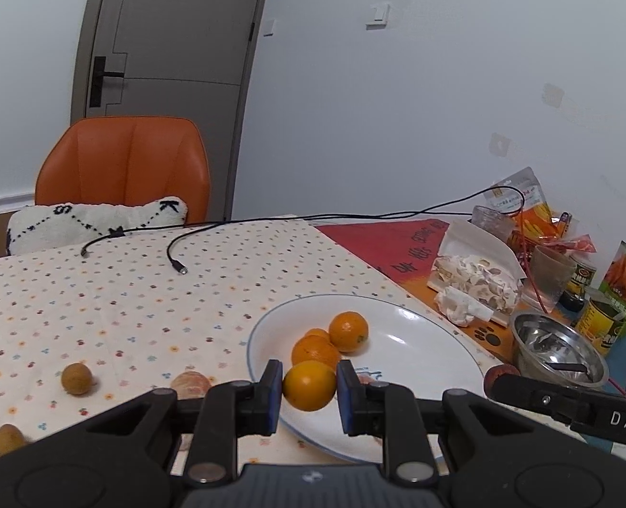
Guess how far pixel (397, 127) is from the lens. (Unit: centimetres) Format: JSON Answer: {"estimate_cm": 104.6}
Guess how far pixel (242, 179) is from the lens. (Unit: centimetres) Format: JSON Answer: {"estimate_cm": 182.0}
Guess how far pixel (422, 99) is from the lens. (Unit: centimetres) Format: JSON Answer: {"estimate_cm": 95.8}
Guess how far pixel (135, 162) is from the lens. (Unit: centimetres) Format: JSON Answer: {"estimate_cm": 83.1}
